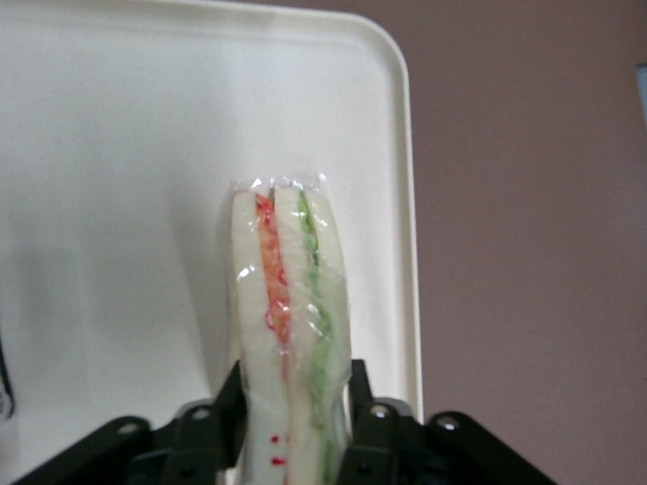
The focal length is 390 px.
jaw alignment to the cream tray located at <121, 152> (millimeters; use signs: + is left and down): [92, -93]
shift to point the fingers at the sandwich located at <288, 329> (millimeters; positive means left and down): [4, -24]
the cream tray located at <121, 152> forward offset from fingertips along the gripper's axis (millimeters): 48
